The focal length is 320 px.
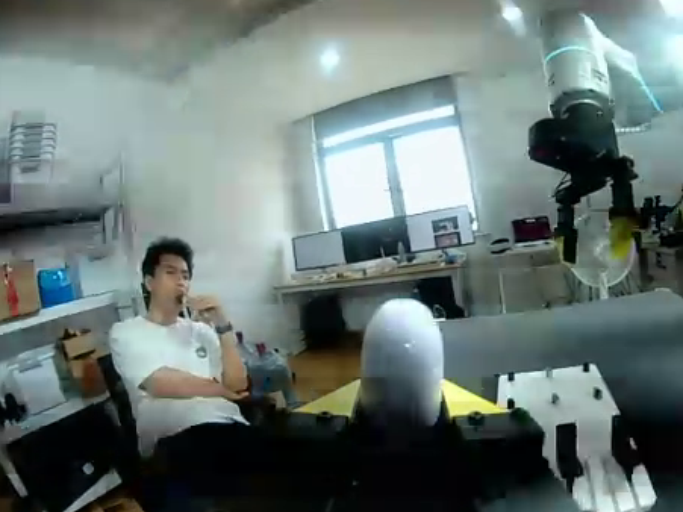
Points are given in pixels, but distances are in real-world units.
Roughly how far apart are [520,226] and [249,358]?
7.696ft

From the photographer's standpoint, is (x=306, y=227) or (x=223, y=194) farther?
(x=306, y=227)

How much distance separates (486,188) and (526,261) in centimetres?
82.0

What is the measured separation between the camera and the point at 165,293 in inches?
38.83

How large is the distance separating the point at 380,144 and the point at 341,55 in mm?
1120

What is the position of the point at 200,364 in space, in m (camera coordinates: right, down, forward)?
(-0.486, 0.352, 0.956)

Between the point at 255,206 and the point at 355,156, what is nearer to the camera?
the point at 255,206

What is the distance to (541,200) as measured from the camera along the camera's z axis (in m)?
2.408

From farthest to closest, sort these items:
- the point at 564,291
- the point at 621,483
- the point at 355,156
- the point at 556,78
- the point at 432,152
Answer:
the point at 355,156 > the point at 432,152 > the point at 564,291 > the point at 556,78 > the point at 621,483

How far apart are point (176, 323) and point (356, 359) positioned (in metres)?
1.863

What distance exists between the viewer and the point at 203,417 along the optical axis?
2.540 feet

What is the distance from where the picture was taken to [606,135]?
0.246 m

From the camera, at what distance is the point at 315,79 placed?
261.7 centimetres

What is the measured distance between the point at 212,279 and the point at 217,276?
0.050 meters

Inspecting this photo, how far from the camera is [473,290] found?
2607 mm

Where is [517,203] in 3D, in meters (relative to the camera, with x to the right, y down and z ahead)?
(1.559, -0.486, 2.528)

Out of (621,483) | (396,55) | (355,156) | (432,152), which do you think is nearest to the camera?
(621,483)

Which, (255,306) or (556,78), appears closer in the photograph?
(556,78)

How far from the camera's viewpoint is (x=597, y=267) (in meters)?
0.986

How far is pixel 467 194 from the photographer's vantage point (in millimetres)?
2785

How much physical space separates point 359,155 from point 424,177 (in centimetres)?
76.8

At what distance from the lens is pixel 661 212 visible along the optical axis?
1.155m

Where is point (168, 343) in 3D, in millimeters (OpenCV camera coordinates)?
(-580, 274, 914)
